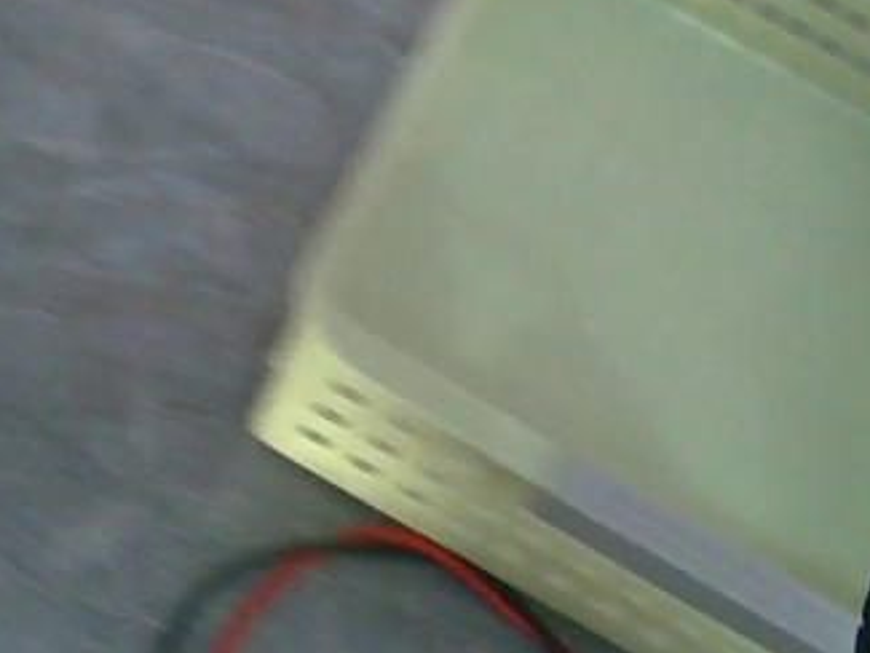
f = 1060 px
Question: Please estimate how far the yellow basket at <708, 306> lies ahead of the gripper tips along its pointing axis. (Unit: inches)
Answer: About 9.6in.

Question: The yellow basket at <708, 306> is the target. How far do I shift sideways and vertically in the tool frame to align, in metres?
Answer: 0.126m right; 0.107m down.

